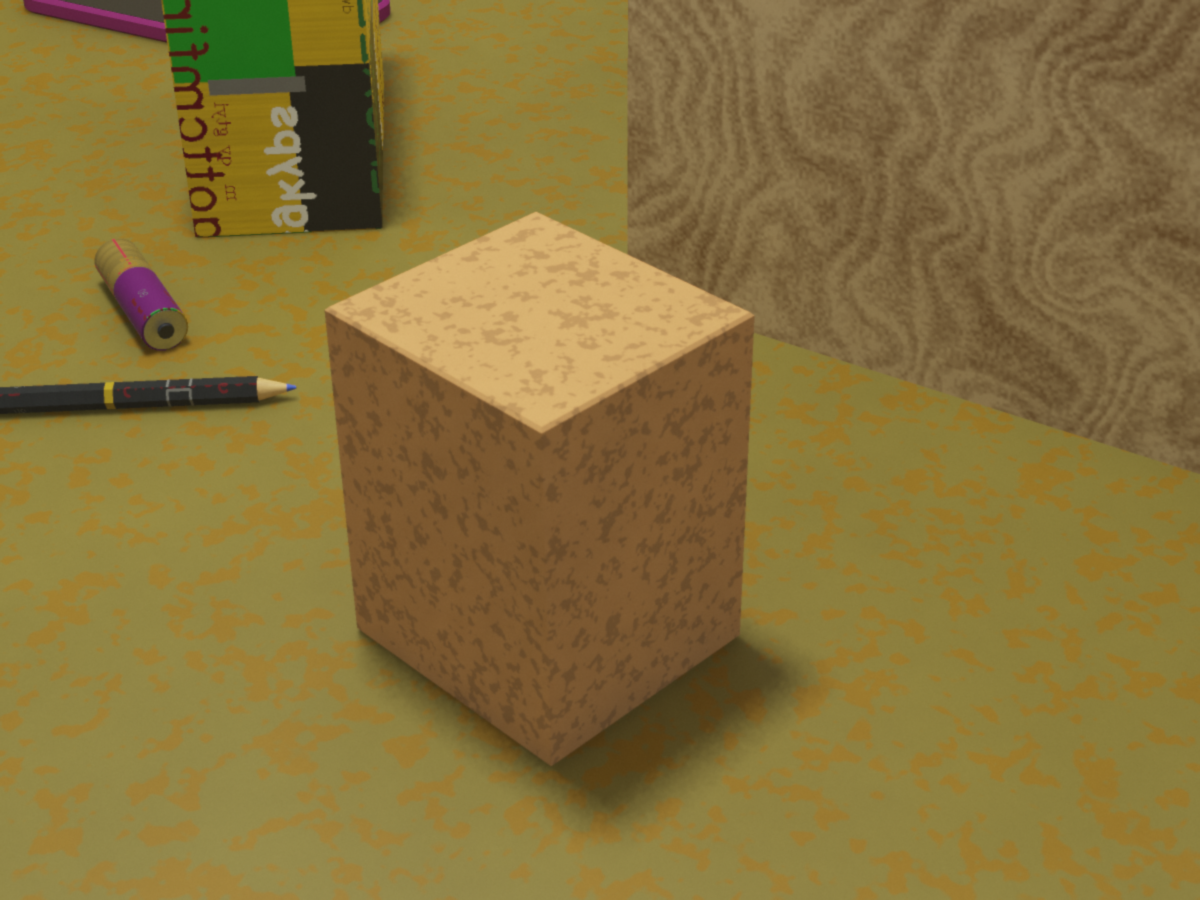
**How far is the box @ (544, 475) from me, looking through this camera (cm)? Round it. Return JSON.**
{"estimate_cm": 38}

**I'm checking: the battery @ (141, 294) further than 30 cm from the camera? Return JSON.**
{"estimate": true}

**From where this photo was taken, how far away is the point at (93, 628) (cm)? Round it. Return JSON.**
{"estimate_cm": 46}

